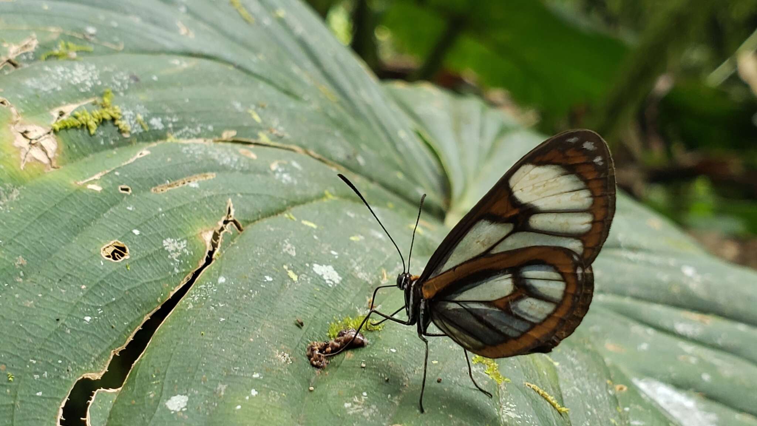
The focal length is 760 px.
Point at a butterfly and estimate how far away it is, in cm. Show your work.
Pixel: (515, 254)
Opposite edges: (420, 409), (608, 150)
Apparent size = sqrt((608 - 420)**2 + (409 - 150)**2) = 320 px
Actual size ~ 5.3 cm
Depth = focal length * actual size / apparent size = 760 * 5.3 / 320 = 12.6 cm
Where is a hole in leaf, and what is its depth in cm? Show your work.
Pixel: (138, 340)
Opposite edges: (64, 424), (237, 220)
Apparent size = sqrt((237 - 64)**2 + (424 - 220)**2) = 267 px
Actual size ~ 3.7 cm
Depth = focal length * actual size / apparent size = 760 * 3.7 / 267 = 10.5 cm
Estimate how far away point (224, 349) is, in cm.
10.8
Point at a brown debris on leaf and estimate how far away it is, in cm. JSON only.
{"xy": [333, 346], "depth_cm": 11.4}
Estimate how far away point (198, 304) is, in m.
0.111
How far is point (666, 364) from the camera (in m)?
0.157
